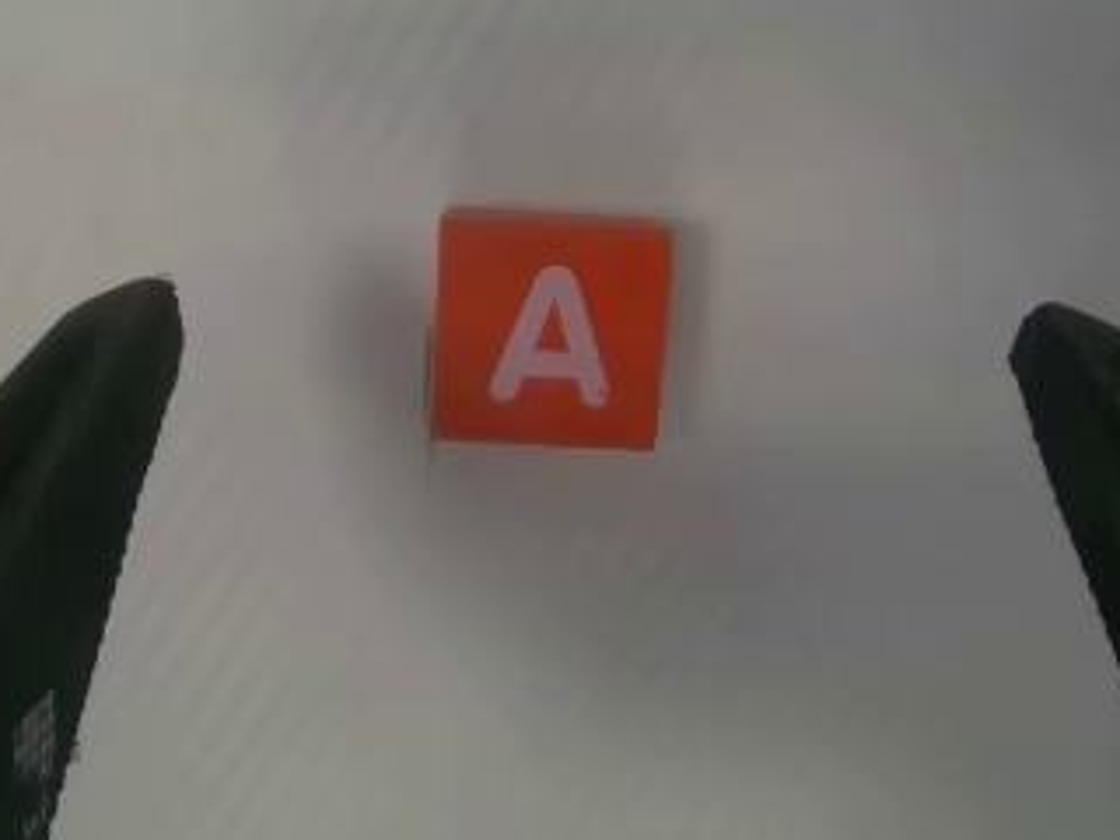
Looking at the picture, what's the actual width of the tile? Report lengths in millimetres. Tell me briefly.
Approximately 29 millimetres.
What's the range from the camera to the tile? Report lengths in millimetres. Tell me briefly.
144 millimetres, roughly.
